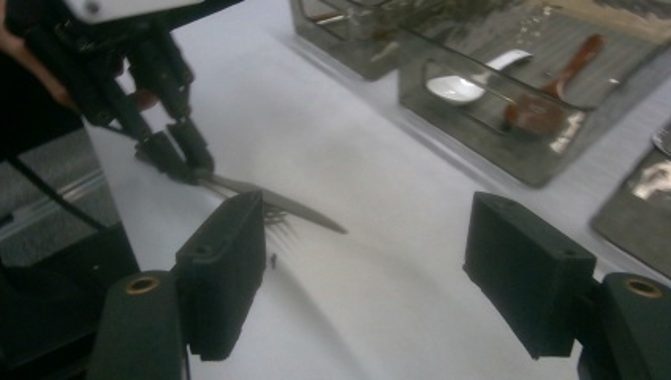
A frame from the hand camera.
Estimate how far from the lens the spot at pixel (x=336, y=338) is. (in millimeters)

~206 millimeters

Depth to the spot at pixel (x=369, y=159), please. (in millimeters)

~290 millimeters

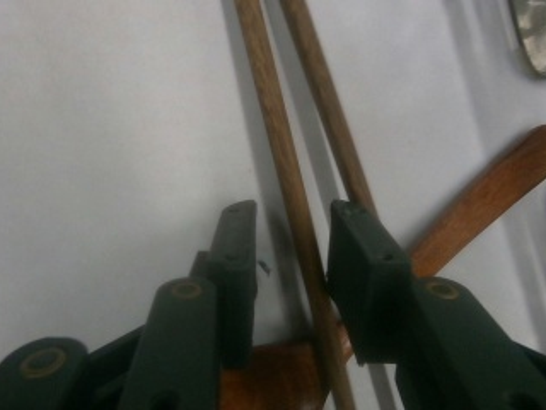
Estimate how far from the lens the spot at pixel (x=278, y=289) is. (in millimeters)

~117 millimeters

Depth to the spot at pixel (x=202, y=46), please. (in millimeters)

~112 millimeters

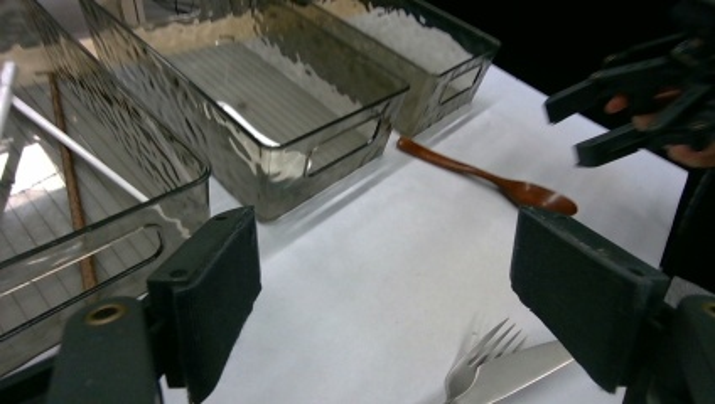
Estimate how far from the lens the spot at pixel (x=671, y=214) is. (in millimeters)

~410 millimeters

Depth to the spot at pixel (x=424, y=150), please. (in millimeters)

~371 millimeters

